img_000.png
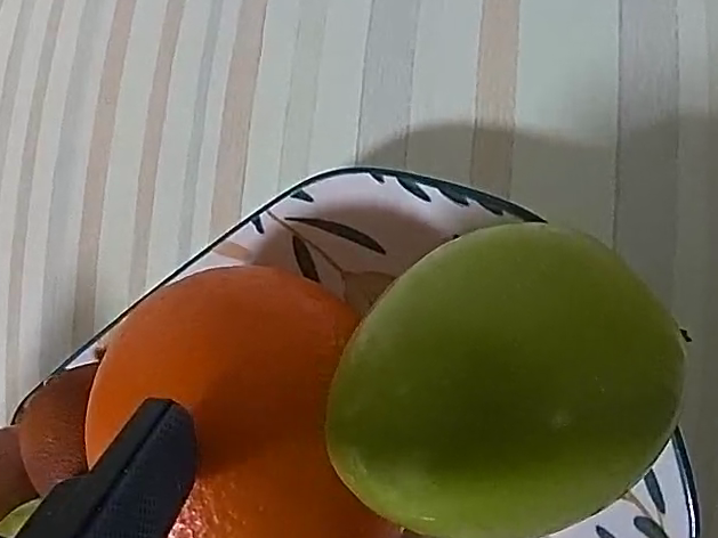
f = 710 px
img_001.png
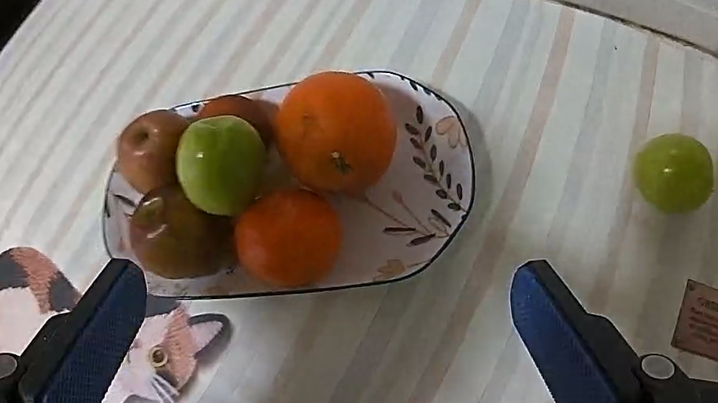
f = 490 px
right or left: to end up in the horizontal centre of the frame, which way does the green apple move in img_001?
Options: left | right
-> right
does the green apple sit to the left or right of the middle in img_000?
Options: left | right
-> right
